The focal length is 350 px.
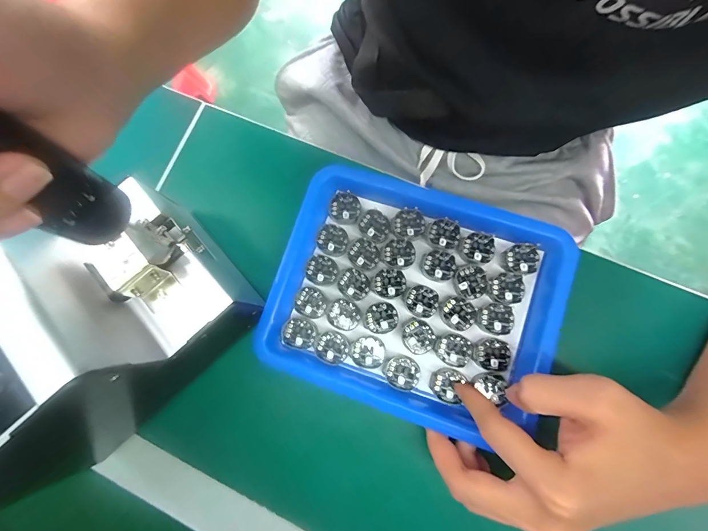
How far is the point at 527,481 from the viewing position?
0.190m

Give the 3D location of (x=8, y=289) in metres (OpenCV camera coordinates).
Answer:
(-0.174, 0.012, 0.174)

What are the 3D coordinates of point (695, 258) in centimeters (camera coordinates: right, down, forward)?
(101.7, -2.0, 102.9)

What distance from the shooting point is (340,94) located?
1.296 feet

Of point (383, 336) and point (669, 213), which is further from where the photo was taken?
point (669, 213)

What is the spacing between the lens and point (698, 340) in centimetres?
26.3

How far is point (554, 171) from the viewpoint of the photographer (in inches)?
14.91

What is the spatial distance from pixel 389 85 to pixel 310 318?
0.767 feet

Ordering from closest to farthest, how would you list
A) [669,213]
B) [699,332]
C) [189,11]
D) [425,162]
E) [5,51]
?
[5,51] → [189,11] → [699,332] → [425,162] → [669,213]

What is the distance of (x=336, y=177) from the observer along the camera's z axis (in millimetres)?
289

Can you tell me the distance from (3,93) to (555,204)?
438 millimetres

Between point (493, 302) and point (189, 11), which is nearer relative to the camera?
point (189, 11)

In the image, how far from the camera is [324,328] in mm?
281

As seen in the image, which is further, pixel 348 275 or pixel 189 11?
pixel 348 275

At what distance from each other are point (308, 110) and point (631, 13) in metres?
0.331

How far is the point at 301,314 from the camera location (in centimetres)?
28.4

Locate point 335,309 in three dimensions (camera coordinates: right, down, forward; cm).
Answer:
(-1.5, 3.6, 28.3)

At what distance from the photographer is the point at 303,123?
438mm

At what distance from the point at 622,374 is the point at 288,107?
0.480 m

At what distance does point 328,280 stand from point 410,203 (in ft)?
0.311

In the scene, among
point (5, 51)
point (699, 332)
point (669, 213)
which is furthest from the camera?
point (669, 213)

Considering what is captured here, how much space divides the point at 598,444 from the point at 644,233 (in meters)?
1.165

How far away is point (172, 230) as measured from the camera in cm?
24.2
